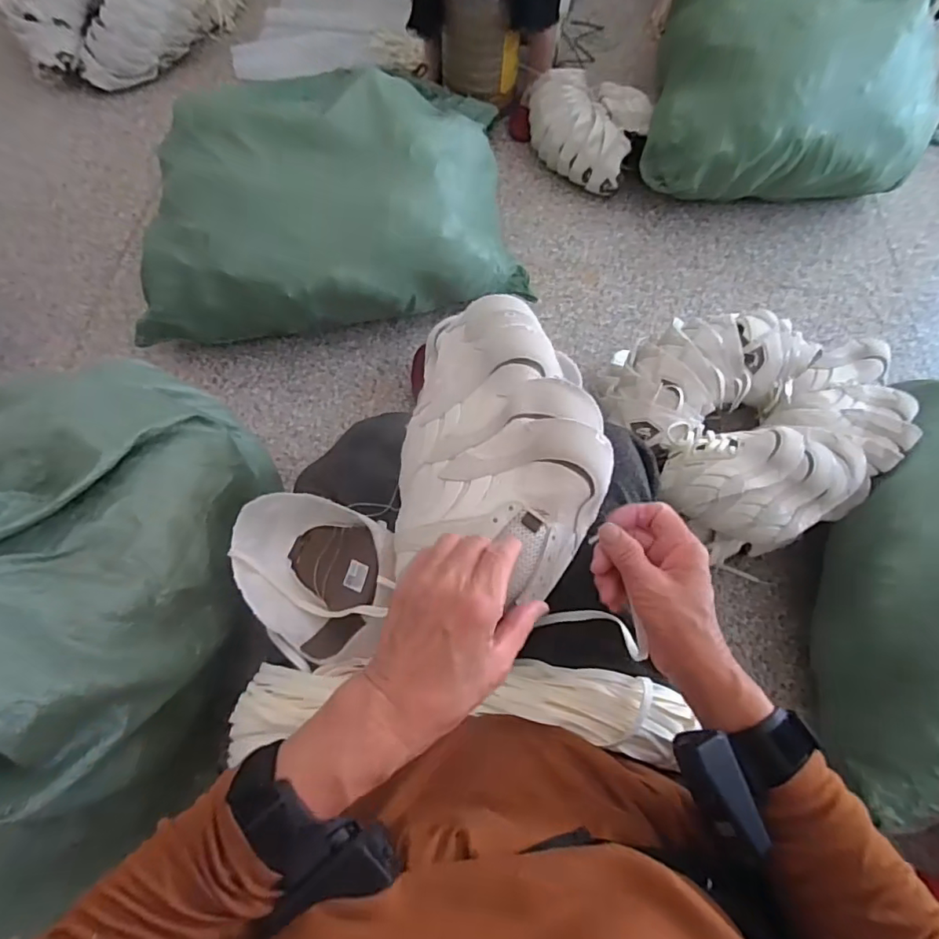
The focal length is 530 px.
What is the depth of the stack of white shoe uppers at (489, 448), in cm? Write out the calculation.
Edge pixels: (507, 294), (507, 604)
Real span ~ 26.9 cm
Span in the image = 604 - 294 = 310 px
Depth = focal length * real span / span in the image = 530 * 26.9 / 310 = 46.0 cm
